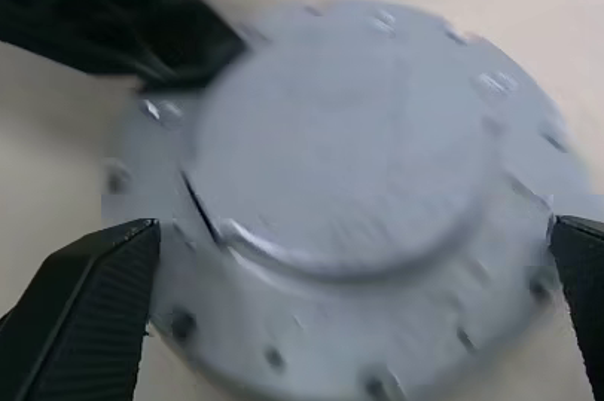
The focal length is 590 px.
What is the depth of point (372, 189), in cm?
10.5
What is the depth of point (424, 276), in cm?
9.6
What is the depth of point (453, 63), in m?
0.12
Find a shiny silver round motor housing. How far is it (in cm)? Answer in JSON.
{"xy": [359, 189], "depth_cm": 10.5}
